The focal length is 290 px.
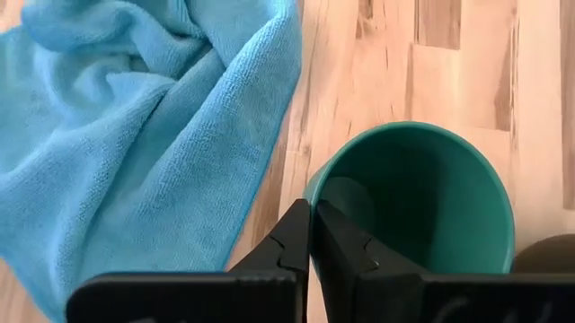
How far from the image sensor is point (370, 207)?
0.180 m

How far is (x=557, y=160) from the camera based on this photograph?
0.233 metres

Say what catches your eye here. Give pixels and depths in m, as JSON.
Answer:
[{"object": "small teal cup", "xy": [422, 197], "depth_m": 0.146}]

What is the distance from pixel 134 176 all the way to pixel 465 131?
0.252 metres

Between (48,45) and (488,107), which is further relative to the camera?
(488,107)

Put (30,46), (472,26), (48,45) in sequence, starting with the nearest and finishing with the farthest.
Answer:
1. (48,45)
2. (30,46)
3. (472,26)

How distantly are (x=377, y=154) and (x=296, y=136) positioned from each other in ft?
0.284

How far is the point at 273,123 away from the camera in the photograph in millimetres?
214

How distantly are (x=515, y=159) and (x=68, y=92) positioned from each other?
1.129 feet

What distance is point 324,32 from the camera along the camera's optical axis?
0.235 m

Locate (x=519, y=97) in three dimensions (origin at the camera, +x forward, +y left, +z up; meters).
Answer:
(0.239, -0.191, 0.055)

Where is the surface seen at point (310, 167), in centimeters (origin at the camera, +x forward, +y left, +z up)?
(21.8, -1.6, -0.2)

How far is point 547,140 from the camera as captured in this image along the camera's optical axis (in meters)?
0.235

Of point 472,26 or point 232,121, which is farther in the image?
point 472,26

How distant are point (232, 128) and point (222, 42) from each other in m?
0.062

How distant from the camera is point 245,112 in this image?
0.198 metres

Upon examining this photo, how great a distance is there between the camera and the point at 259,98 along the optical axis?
202 mm

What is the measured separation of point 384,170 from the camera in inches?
6.12
